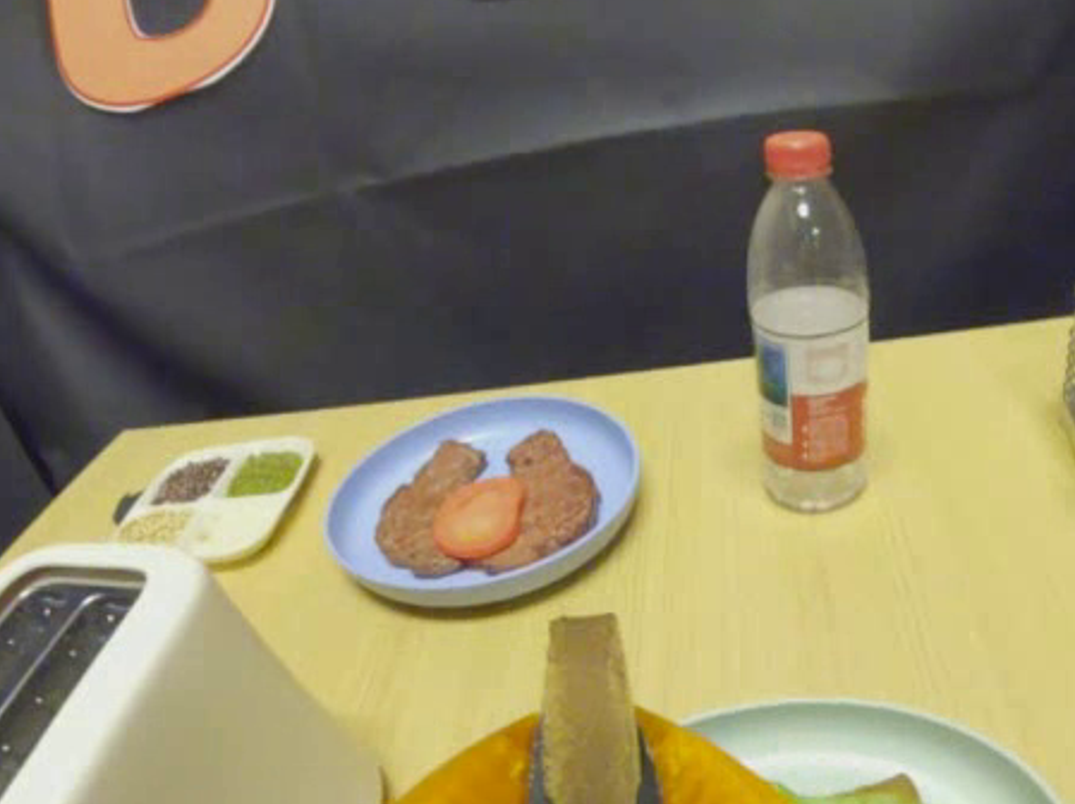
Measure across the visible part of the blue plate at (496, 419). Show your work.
True span ≈ 21.1 cm
Opposite edges: (330, 547), (639, 459)
Apparent span = √((639 − 330)² + (547 − 459)²) = 321 px
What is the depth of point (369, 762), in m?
0.286
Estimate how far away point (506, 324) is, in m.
0.758
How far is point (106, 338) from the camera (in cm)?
76.2
